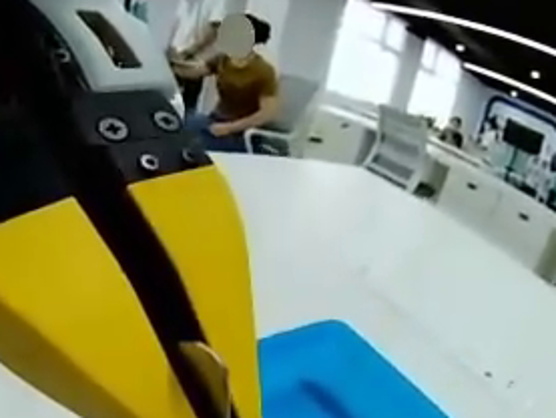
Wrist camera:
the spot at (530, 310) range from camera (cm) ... 61.0
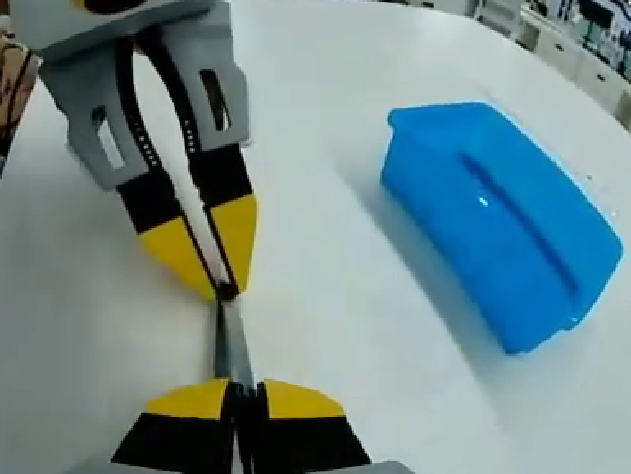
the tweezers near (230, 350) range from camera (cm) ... 14.0
